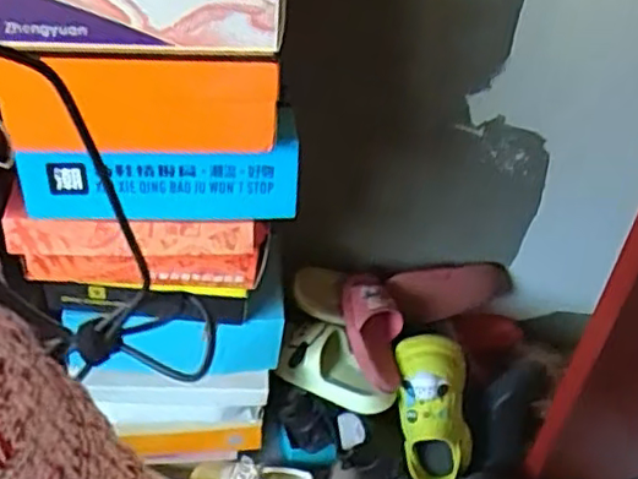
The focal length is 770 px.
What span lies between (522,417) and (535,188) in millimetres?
442

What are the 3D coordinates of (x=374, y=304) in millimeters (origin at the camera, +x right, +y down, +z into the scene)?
(95, 112, 1322)

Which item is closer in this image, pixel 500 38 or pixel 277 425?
pixel 500 38

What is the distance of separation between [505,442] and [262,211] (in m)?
0.76

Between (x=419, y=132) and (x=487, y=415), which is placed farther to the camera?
(x=487, y=415)

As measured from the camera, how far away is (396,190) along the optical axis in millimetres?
1386

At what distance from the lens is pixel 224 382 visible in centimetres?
124.4

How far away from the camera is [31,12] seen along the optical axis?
30.90 inches

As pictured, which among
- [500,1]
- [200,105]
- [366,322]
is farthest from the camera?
[366,322]

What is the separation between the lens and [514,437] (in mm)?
1478

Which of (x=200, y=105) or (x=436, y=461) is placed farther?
(x=436, y=461)

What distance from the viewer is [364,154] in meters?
1.35

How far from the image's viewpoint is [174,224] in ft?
3.19

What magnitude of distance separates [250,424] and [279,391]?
78mm

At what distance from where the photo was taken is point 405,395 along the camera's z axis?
51.17 inches

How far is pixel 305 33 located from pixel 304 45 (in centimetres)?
2.1

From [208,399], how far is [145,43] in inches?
25.38

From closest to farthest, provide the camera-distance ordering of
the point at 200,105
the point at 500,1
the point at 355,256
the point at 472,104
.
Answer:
1. the point at 200,105
2. the point at 500,1
3. the point at 472,104
4. the point at 355,256

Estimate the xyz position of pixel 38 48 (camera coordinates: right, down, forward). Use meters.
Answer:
(-0.281, -0.191, 0.790)

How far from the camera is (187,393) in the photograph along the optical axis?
1.24m

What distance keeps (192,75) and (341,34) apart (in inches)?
16.98

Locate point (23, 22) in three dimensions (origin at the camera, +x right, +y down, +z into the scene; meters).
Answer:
(-0.295, -0.216, 0.789)

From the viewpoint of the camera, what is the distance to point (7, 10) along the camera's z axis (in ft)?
2.56
